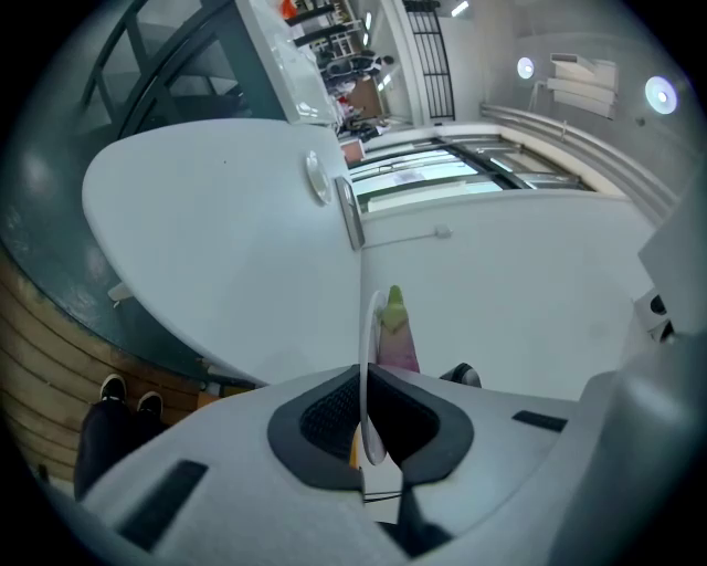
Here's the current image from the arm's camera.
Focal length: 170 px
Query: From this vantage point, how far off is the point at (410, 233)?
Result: The z-distance from the camera to the point at (410, 233) is 1034 mm.
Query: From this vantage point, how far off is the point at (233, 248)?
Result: The z-distance from the camera to the point at (233, 248) is 173 mm.
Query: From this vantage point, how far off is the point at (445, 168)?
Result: The z-distance from the camera to the point at (445, 168) is 2143 mm.
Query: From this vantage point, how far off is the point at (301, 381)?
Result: The z-distance from the camera to the point at (301, 381) is 77 mm.
